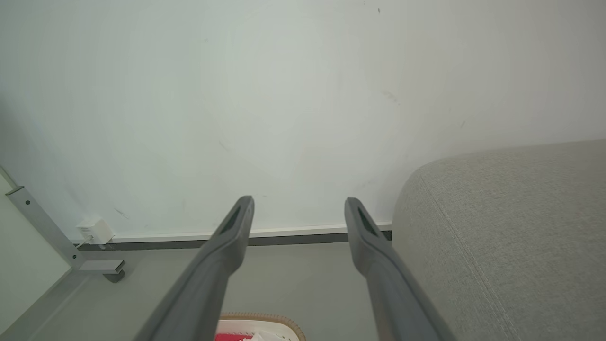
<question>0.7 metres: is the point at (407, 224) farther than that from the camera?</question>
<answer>No.</answer>
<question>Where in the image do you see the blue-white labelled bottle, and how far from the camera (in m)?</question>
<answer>The camera can't see the blue-white labelled bottle from here.</answer>
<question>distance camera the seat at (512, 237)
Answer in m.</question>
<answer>The seat at (512, 237) sits about 0.240 metres away.</answer>
